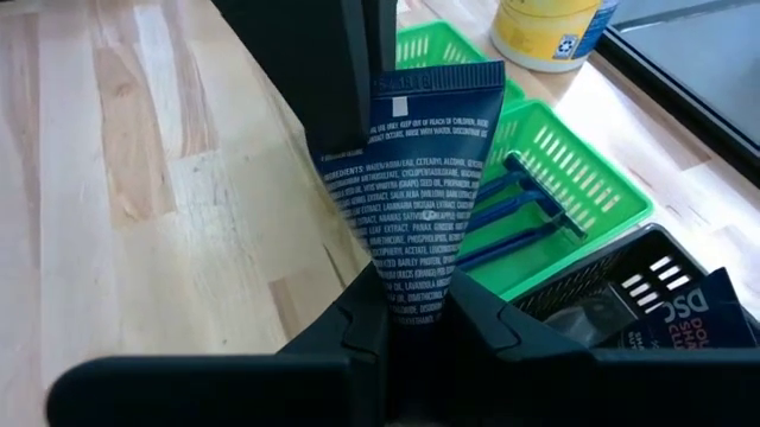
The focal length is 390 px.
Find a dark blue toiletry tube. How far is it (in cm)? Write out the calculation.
Pixel: (401, 183)
Edges: (311, 153), (474, 200)
Apparent size = √((474 - 311)² + (200 - 153)²) = 170 px
Physical size ≈ 3.7 cm
Distance from the camera = focal length · physical size / apparent size = 390 · 3.7 / 170 = 8.5 cm
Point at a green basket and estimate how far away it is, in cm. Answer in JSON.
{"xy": [606, 203], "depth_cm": 26.0}
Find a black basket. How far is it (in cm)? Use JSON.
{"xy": [645, 262], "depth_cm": 24.3}
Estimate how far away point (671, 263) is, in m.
0.230
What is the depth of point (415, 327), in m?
0.079
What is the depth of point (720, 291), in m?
0.162
